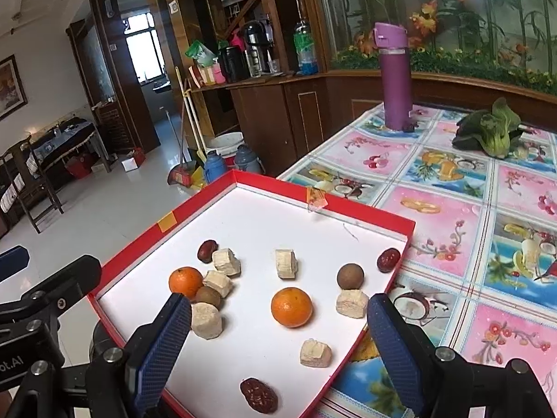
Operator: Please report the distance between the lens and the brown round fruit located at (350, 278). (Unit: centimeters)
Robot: 23.4 cm
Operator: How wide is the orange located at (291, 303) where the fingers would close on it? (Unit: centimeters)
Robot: 3.2 cm
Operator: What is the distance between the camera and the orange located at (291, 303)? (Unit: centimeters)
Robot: 21.0 cm
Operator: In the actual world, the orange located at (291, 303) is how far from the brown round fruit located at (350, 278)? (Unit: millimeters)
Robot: 58 mm
